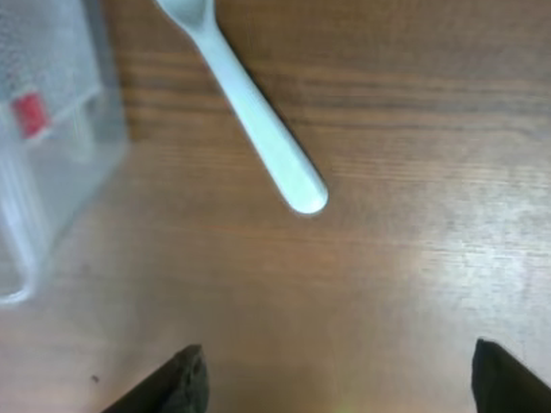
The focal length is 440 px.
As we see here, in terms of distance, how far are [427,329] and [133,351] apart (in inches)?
8.21

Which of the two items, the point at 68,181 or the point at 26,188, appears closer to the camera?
the point at 26,188

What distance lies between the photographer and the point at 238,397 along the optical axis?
342mm

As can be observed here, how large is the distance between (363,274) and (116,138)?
154 millimetres

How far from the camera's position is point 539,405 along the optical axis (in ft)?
0.203

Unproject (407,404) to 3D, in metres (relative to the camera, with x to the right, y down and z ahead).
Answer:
(0.100, 0.150, 0.320)

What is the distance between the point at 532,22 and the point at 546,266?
0.459ft

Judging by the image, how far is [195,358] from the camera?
9.0cm

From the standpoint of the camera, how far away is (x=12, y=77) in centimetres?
13.5

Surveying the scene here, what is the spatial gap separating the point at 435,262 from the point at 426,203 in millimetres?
42

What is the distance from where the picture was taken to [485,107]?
0.196 m

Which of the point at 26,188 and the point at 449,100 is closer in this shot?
the point at 26,188

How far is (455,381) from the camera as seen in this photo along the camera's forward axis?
30.1cm

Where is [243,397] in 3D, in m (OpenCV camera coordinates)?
(-0.023, 0.147, 0.341)

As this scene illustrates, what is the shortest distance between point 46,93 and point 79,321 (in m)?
0.210

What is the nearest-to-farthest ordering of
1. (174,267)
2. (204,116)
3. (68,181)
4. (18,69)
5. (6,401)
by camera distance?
(18,69) → (68,181) → (204,116) → (174,267) → (6,401)

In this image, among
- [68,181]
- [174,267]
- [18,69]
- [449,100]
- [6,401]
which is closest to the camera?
[18,69]

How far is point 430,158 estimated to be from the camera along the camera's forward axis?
0.703 ft

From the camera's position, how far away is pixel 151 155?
0.238 metres

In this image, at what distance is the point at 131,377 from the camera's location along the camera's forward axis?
34.4 centimetres

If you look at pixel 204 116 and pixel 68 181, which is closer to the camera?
pixel 68 181

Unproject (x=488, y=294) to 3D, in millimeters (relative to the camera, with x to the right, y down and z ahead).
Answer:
(131, 55, 255)

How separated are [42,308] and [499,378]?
1.027ft
